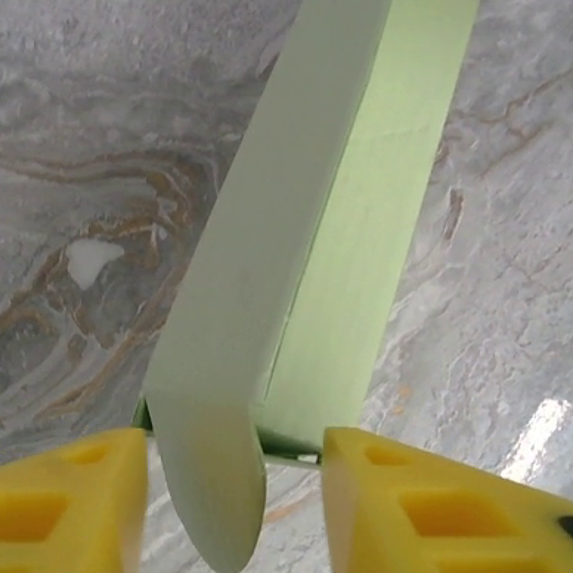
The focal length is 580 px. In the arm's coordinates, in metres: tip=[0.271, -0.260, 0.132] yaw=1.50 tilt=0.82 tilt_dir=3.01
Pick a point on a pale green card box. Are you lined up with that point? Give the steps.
Pale green card box: pixel (366, 226)
Going straight down, the gripper lands at: (233, 459)
Gap right in the image ≈ 0.029 m
Gap up in the image ≈ 0.046 m
Image right, in the arm's axes = (cos(yaw), sin(yaw)) = (cos(1.50), sin(1.50)) = (0.071, 0.997)
Image up, in the arm's axes = (-sin(yaw), cos(yaw)) = (-0.997, 0.071)
Move = gap right * image right + gap up * image up = 0.029 * (0.071, 0.997) + 0.046 * (-0.997, 0.071) = (-0.044, 0.032) m
Target = tip + move = (0.271, -0.260) + (-0.044, 0.032) = (0.227, -0.228) m
Distance to move = sqrt((-0.044)^2 + 0.032^2) = 0.054 m
Lined up (within 0.02 m)? 0.054 >= 0.02, so no
